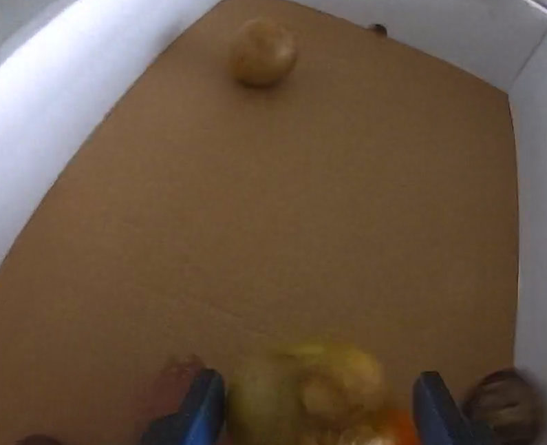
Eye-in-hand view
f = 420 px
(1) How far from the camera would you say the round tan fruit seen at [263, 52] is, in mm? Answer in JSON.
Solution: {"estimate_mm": 266}
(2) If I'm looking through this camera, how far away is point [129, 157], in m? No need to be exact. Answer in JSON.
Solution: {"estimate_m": 0.24}
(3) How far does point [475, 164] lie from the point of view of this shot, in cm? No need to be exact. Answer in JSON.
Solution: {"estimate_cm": 29}
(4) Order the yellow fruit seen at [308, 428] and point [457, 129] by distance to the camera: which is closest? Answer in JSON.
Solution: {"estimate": "yellow fruit seen at [308, 428]"}
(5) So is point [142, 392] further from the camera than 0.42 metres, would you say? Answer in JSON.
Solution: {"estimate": false}
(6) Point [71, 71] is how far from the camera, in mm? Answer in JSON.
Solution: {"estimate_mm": 197}
